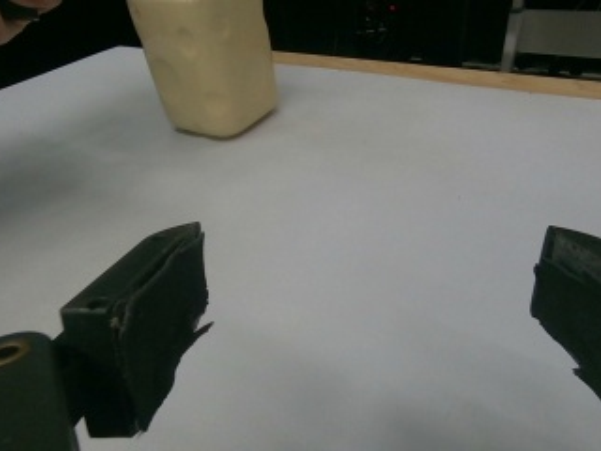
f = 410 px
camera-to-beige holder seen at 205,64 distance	0.309 metres
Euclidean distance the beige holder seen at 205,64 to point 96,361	0.283 metres
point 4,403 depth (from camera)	0.053 metres
